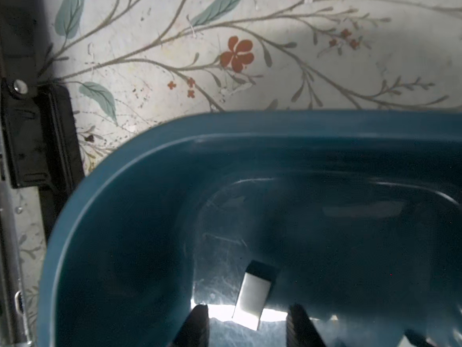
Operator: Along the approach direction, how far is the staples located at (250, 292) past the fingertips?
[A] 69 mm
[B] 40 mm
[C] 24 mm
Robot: C
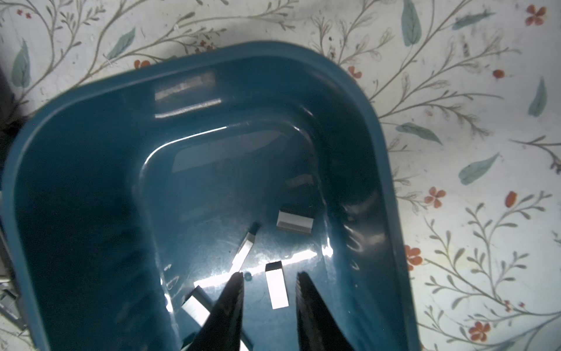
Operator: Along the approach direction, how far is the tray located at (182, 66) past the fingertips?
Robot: 27 mm
